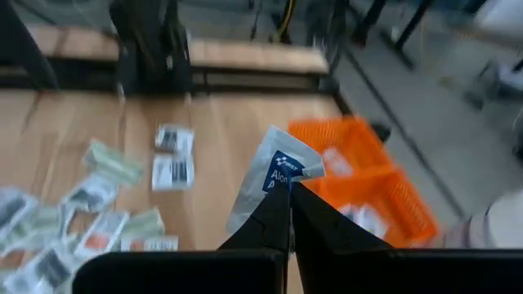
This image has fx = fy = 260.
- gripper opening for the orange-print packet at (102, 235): 0.03 m
